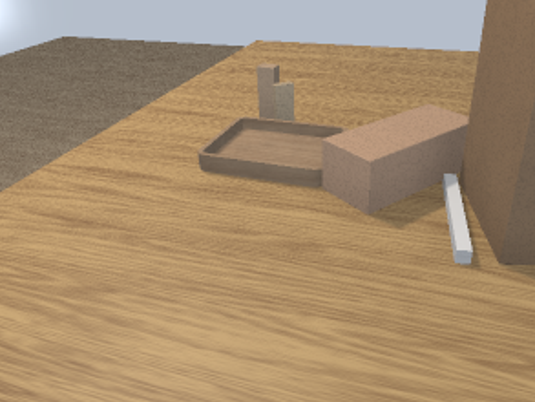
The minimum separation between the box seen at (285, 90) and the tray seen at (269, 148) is 0.009 m.
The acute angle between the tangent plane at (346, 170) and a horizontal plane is 90 deg.
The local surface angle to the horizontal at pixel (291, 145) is 0 deg.
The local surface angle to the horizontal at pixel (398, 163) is 89 deg.
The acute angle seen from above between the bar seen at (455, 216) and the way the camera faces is 15 deg.
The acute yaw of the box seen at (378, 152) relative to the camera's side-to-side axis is 35 deg.
